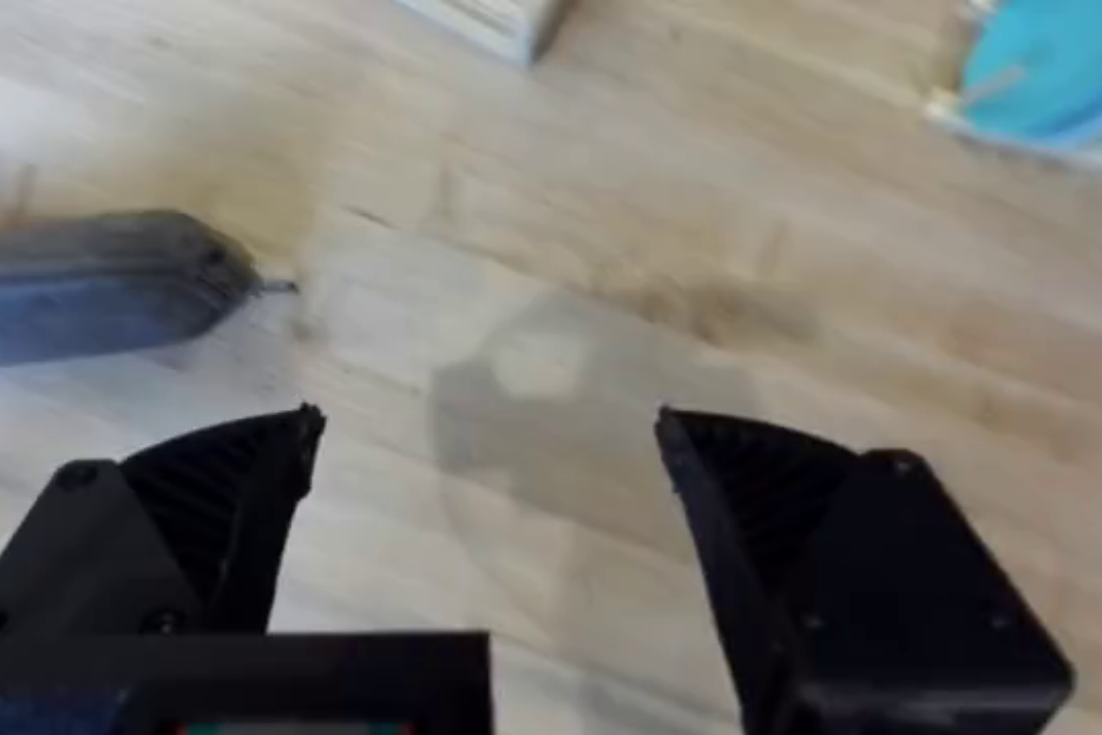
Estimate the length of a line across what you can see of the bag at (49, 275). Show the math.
True size ≈ 8.2 cm
Edge pixels: (43, 221), (59, 359)
Size in the image = sqrt((59 - 43)^2 + (359 - 221)^2) = 139 px
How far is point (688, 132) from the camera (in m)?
0.466
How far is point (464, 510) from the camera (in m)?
0.478
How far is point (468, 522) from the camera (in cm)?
47.8
